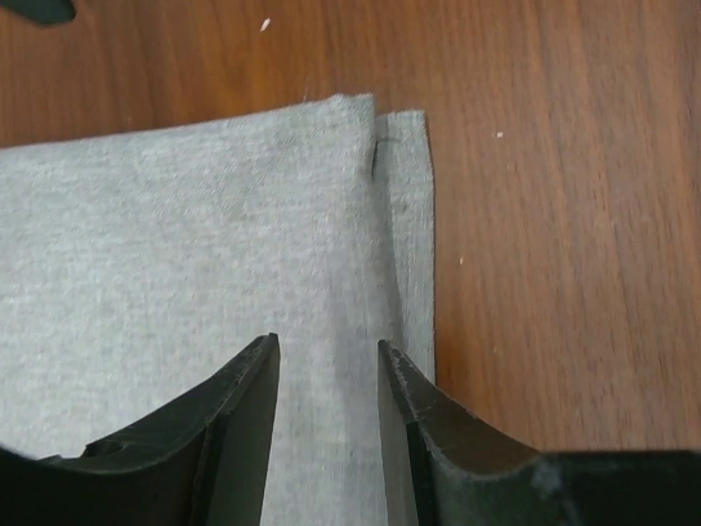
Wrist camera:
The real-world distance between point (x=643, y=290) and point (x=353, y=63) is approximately 0.140 m.
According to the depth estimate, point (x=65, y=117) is 0.247 m from the camera.
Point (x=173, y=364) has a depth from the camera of 0.217 m.
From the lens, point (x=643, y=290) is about 0.172 m away.
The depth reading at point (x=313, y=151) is 0.190 m.
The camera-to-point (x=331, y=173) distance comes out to 0.187 m.
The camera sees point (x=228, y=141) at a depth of 0.192 m.
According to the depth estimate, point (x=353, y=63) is 0.205 m from the camera.
